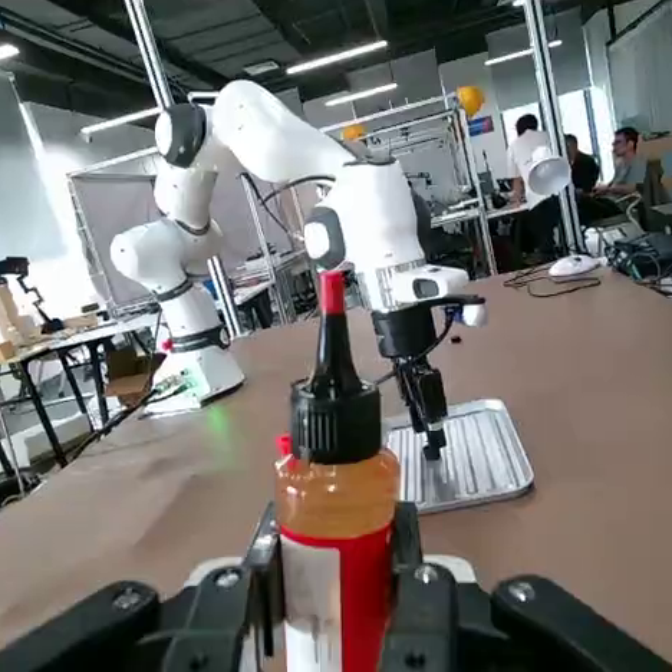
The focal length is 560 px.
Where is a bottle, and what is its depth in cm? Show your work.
Position in the image: (336, 484)
Edge pixels: (276, 472), (398, 472)
Apparent size = 398 - 276 = 122 px
Real size ≈ 2.8 cm
Depth = focal length · real size / apparent size = 560 · 2.8 / 122 = 12.9 cm
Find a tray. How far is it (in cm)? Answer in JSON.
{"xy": [483, 467], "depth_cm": 65.4}
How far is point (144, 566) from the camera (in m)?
0.64
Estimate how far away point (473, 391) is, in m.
0.91
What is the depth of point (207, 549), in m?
0.64
